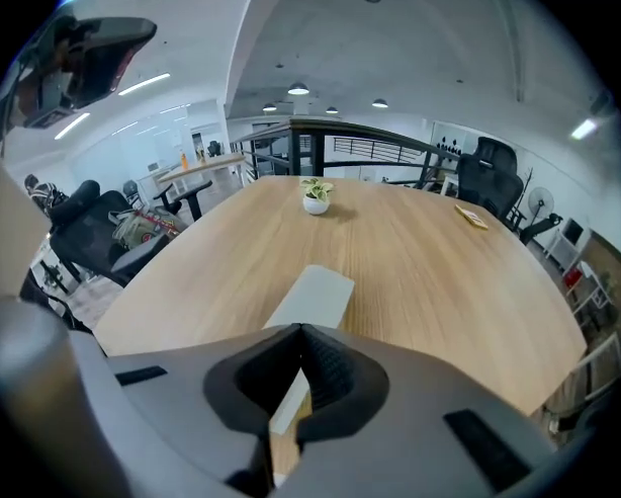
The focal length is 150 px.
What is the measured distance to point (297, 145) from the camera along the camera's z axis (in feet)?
2.27

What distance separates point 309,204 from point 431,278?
280 mm

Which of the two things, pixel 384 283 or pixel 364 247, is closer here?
pixel 384 283

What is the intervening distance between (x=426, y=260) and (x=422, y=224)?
155 mm

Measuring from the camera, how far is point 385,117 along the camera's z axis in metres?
3.71

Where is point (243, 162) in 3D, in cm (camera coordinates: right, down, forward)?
(-74.3, -96.9, 148.3)

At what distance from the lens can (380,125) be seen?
3.98m

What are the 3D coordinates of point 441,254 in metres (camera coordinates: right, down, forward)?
(0.268, 0.011, 0.260)

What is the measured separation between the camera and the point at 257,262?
0.24 m

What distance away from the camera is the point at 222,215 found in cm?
37.1

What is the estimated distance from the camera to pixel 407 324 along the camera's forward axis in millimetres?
160

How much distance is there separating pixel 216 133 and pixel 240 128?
0.87m

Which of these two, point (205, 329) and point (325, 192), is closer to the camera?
point (205, 329)

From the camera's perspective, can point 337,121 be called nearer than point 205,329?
No

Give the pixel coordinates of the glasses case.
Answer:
[314,294]

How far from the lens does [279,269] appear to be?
22.9 cm

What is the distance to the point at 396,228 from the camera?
1.086 ft
